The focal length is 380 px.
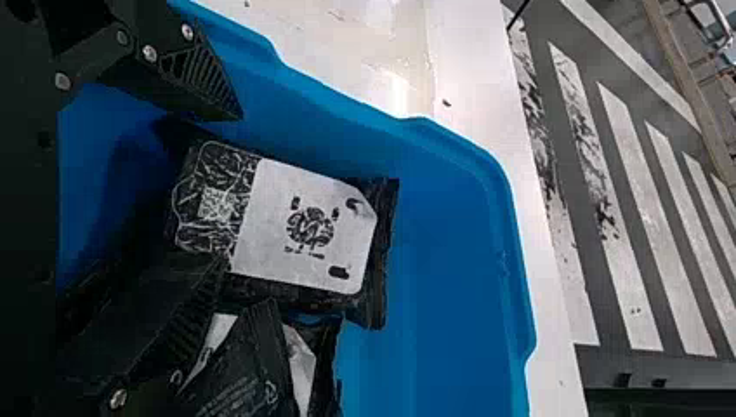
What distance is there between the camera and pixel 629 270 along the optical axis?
227.9 centimetres

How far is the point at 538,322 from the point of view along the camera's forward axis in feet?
1.083

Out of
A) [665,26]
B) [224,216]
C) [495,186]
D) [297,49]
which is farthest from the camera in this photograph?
[665,26]

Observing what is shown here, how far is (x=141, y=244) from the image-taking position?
170 mm

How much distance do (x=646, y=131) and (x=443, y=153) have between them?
433.8 centimetres

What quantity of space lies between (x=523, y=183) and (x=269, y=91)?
306mm

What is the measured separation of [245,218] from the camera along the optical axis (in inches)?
6.68

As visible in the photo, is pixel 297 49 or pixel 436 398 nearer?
pixel 436 398

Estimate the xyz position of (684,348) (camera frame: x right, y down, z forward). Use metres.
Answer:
(1.940, 0.881, 2.327)

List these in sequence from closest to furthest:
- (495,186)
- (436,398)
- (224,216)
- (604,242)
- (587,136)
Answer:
(224,216)
(436,398)
(495,186)
(604,242)
(587,136)

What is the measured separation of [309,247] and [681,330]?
10.089 ft

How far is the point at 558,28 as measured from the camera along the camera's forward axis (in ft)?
10.436

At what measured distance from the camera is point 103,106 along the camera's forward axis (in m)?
0.162

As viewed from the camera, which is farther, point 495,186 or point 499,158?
point 499,158

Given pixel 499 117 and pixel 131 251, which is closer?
pixel 131 251

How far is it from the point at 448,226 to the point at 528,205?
18.2 centimetres

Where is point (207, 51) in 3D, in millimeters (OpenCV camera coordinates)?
(-65, -61, 146)

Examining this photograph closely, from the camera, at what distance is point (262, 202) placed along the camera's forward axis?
17.4cm

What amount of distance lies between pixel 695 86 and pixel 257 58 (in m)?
6.880

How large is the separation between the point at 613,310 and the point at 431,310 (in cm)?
219.9

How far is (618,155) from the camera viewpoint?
291.5 cm

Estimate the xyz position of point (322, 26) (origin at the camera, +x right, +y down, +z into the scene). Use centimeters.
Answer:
(-4.2, -14.7, 30.5)

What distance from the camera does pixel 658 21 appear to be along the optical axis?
5.565 metres
